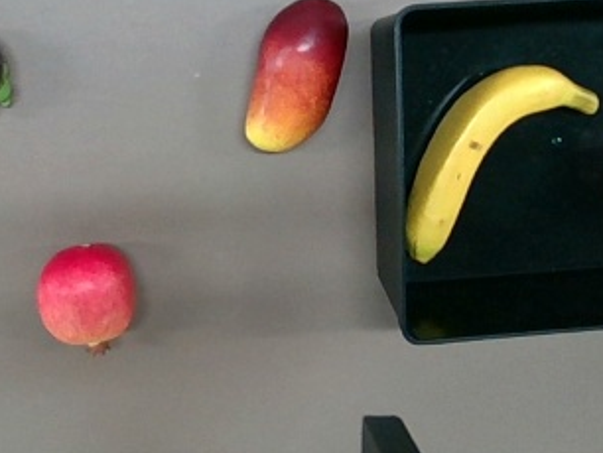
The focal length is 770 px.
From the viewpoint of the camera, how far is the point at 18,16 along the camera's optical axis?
1.823ft

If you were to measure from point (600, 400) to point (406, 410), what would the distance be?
0.564 feet

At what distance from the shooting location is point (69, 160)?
1.946 feet

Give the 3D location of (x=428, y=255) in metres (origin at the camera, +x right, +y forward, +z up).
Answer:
(0.098, 0.632, -0.021)

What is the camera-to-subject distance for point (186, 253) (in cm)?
63.1

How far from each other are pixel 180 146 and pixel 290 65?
0.116 metres

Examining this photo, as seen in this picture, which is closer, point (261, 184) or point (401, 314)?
point (401, 314)

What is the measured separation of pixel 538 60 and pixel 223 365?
0.362m

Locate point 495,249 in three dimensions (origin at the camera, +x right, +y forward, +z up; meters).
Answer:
(0.160, 0.676, -0.017)

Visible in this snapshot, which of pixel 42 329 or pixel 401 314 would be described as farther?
pixel 42 329

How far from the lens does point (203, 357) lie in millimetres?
658

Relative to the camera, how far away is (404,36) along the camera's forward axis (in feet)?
2.011

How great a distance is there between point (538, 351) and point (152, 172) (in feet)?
1.211

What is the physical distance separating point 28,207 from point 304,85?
0.796ft

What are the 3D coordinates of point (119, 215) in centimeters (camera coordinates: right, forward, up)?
(-14.9, 61.2, 0.9)

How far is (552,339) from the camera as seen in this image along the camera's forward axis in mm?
708

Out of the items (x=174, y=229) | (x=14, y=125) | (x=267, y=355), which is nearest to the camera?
(x=14, y=125)

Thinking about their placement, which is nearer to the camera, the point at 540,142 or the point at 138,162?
the point at 138,162

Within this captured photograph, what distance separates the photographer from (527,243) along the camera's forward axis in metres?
0.679

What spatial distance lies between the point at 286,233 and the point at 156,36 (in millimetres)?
193

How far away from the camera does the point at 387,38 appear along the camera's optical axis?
0.542 m

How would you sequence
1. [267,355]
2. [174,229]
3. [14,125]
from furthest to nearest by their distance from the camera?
[267,355] > [174,229] > [14,125]

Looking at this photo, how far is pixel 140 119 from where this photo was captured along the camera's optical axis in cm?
59.4
